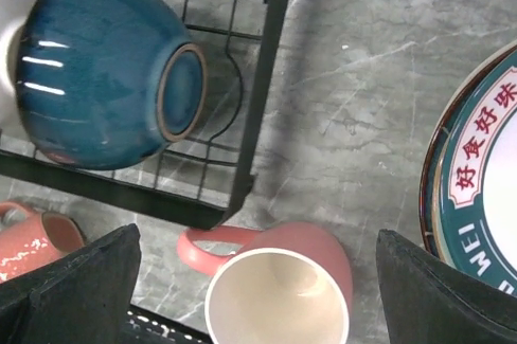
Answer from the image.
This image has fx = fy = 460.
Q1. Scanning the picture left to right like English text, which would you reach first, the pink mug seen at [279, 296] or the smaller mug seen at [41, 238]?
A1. the smaller mug

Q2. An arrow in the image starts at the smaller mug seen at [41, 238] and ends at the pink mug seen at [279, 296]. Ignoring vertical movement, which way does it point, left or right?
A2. right

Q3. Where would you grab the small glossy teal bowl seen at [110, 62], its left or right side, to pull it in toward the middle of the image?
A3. right

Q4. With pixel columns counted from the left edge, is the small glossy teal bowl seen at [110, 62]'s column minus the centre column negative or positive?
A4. negative

